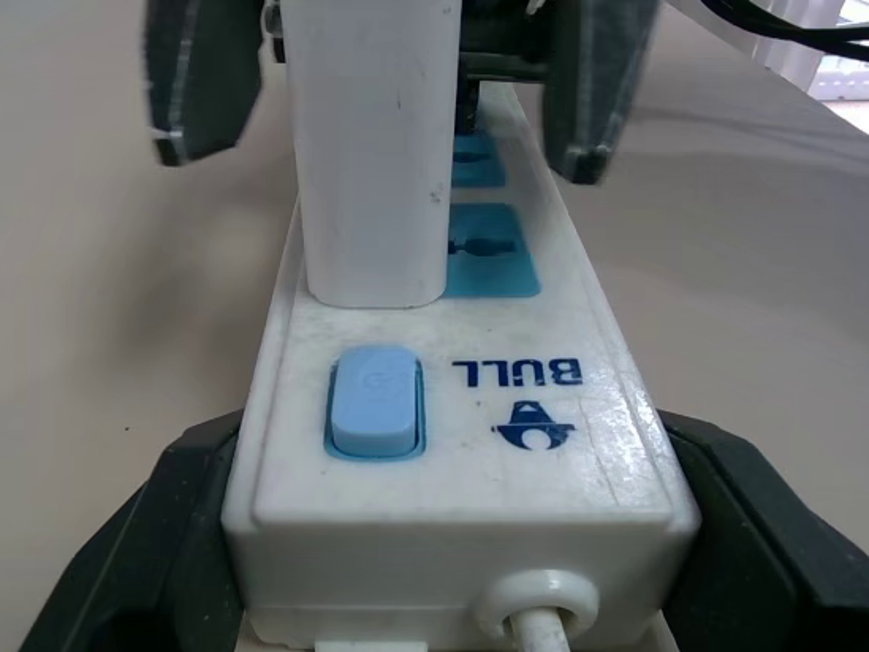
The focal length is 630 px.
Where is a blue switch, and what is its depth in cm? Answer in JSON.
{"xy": [372, 404], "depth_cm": 7.9}
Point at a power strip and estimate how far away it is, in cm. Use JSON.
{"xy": [507, 458], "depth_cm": 7.6}
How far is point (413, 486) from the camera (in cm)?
7.4
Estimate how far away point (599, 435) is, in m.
0.079
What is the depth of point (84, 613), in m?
0.060
